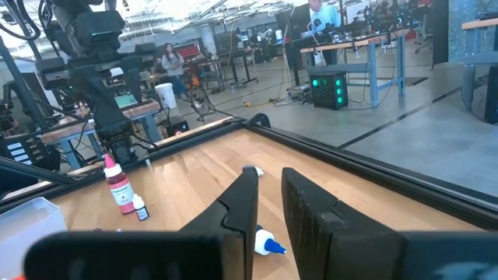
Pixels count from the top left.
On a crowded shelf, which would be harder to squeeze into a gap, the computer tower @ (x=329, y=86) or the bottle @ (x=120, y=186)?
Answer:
the computer tower
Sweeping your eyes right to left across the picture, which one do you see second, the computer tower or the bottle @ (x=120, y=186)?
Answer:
the bottle
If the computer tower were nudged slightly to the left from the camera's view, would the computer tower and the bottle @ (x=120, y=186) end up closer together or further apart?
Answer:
closer together
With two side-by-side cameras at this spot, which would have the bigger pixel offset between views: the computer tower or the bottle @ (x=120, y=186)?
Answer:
the bottle
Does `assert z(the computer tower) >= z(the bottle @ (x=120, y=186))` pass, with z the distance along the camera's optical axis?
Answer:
yes
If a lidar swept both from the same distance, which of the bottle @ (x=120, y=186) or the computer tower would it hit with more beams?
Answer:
the computer tower
